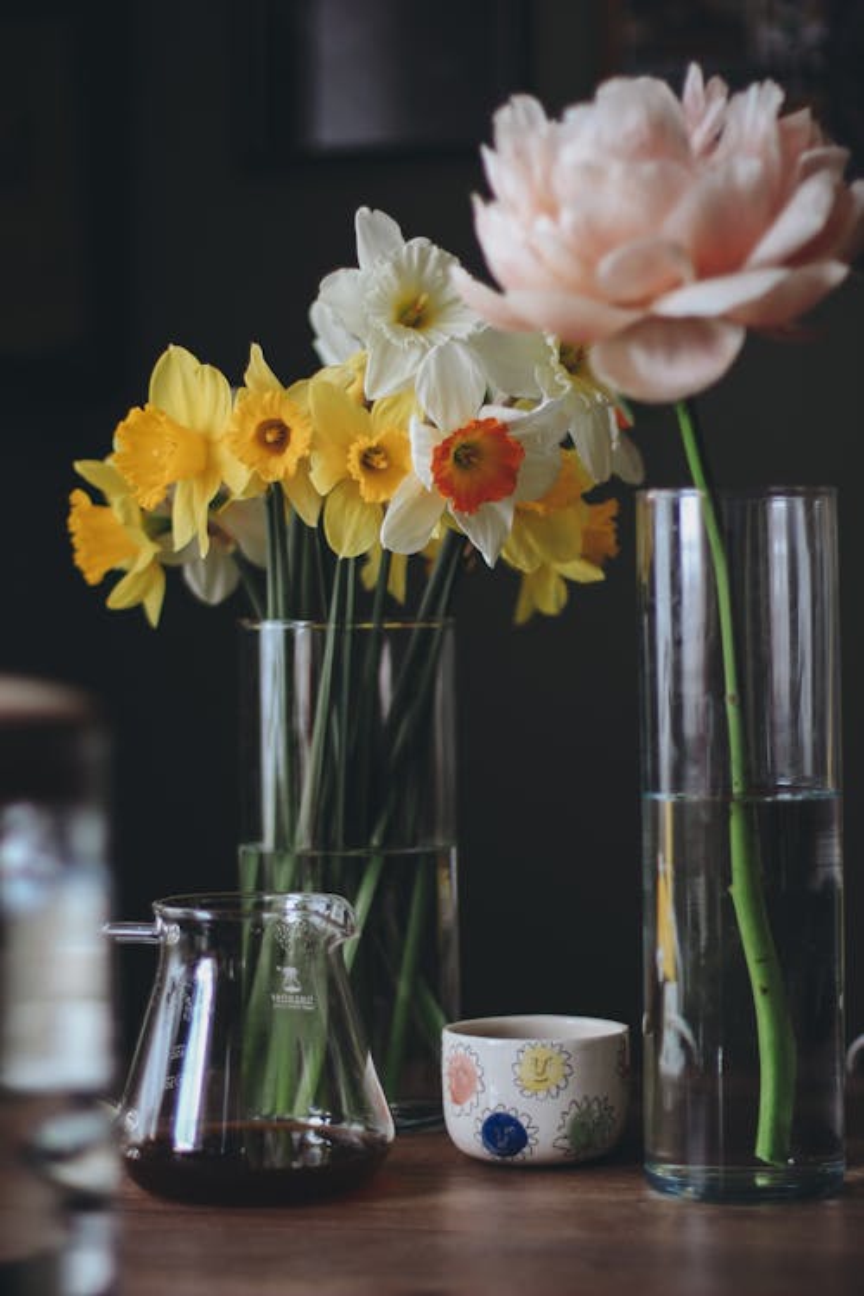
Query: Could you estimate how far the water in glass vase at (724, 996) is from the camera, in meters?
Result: Approx. 1.28 m
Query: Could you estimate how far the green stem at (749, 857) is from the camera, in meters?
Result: Approx. 1.27 m
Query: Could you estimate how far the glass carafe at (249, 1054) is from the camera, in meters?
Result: Approx. 1.28 m
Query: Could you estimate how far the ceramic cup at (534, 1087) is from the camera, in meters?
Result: Approx. 1.35 m
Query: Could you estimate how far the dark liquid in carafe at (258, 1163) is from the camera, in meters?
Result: Approx. 1.27 m
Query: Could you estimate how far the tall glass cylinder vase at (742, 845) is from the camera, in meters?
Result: Approx. 1.27 m
